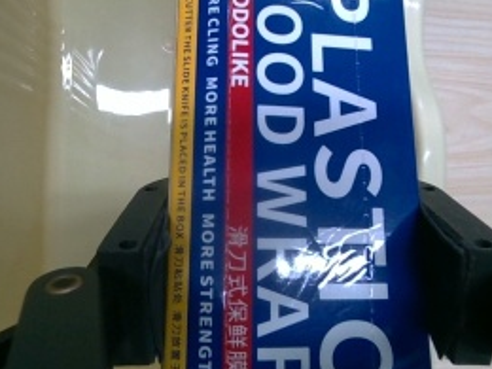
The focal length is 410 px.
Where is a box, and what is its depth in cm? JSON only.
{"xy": [296, 332], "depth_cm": 8.3}
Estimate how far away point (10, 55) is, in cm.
19.2
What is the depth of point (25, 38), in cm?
20.8
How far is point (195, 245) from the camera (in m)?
0.09
